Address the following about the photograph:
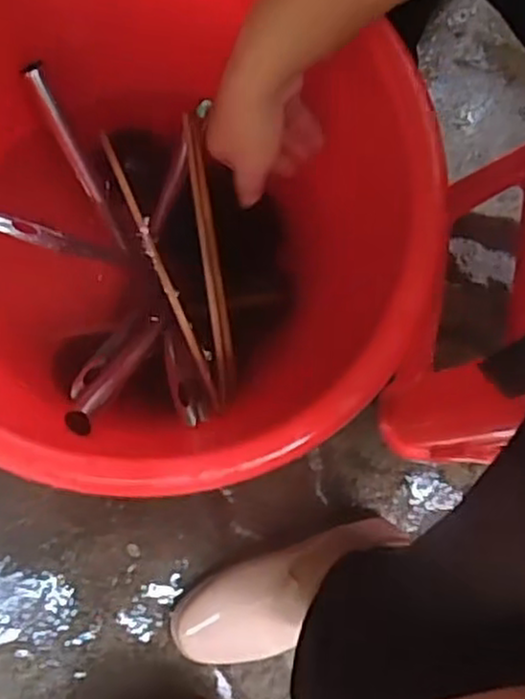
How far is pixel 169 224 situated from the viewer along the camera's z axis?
70.6cm

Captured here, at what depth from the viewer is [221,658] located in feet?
2.347

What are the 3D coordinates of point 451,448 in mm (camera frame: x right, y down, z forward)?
(181, 92, 728)

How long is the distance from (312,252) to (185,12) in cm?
22.7

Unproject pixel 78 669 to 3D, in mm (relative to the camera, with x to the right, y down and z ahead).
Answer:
(-187, 315, 742)

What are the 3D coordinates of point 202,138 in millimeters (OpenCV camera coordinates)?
(-58, -200, 663)

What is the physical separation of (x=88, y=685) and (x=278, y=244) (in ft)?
1.559

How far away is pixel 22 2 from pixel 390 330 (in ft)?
1.165

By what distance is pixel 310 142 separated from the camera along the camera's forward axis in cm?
57.6

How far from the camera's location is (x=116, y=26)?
0.551 m

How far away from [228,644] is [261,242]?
385mm

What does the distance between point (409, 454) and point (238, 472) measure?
396 mm

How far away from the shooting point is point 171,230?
70.4cm

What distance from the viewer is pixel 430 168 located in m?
0.470

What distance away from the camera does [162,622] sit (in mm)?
743

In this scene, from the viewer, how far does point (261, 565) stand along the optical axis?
714 mm

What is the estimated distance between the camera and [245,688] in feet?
2.659
